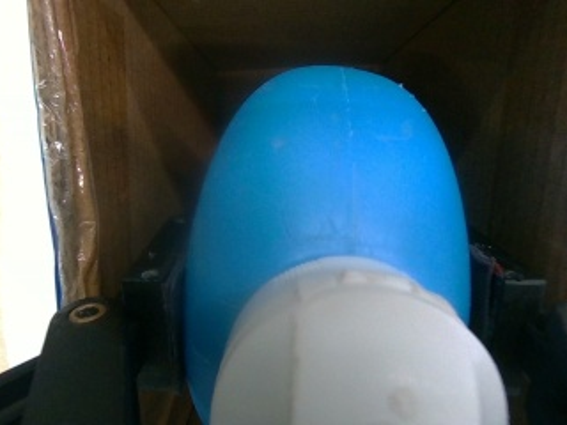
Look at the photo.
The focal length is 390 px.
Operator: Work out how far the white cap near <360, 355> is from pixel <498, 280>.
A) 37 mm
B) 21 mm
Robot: A
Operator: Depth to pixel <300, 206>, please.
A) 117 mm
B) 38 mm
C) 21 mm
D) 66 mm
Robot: D
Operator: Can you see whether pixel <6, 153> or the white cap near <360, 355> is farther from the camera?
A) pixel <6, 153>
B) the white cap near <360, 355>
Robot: A
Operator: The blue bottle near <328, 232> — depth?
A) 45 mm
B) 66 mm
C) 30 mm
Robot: B
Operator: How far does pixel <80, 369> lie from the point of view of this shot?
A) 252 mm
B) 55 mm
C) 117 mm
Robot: B
